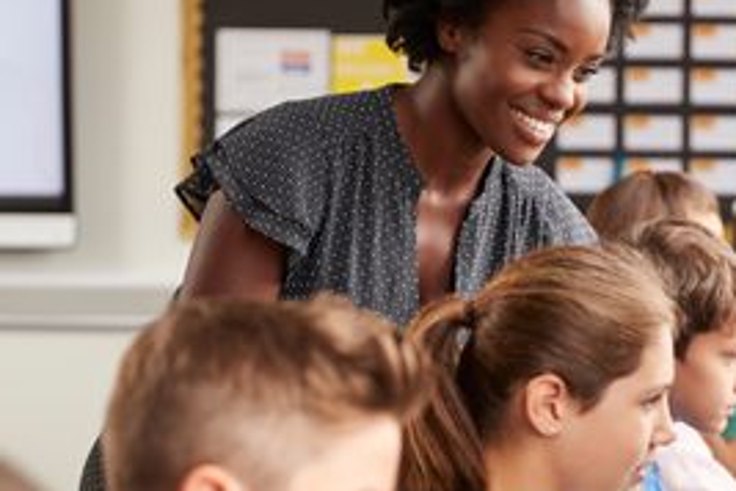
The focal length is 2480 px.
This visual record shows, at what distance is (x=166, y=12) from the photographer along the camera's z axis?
6.32 metres

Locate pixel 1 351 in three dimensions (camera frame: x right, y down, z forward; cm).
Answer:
(-94, 27, 637)

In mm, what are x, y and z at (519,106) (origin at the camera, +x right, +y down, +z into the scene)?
(159, -146, 2607)

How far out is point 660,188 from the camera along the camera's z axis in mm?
4055

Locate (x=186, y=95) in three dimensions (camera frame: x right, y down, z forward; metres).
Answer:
(-0.46, -0.38, 6.29)

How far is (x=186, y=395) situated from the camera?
155 centimetres

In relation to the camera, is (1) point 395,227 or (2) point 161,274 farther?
(2) point 161,274

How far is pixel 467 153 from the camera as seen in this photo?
2725 mm

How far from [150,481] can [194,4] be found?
15.8 ft

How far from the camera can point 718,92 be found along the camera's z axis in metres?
6.14

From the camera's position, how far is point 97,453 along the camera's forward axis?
8.53ft

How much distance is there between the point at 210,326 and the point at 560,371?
607 millimetres

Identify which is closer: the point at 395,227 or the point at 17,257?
the point at 395,227

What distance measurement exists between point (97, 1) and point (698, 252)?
11.2 ft

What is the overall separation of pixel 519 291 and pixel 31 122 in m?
4.25

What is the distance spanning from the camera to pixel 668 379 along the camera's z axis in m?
2.20

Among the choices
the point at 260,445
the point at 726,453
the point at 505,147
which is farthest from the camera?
the point at 726,453

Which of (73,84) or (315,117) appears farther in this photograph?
(73,84)

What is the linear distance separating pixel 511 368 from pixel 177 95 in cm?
424

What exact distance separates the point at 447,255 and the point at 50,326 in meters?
3.69

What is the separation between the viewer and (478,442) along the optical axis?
212 centimetres

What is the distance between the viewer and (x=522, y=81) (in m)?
2.60

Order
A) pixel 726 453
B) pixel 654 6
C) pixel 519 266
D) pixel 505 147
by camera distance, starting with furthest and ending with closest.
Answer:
pixel 654 6
pixel 726 453
pixel 505 147
pixel 519 266
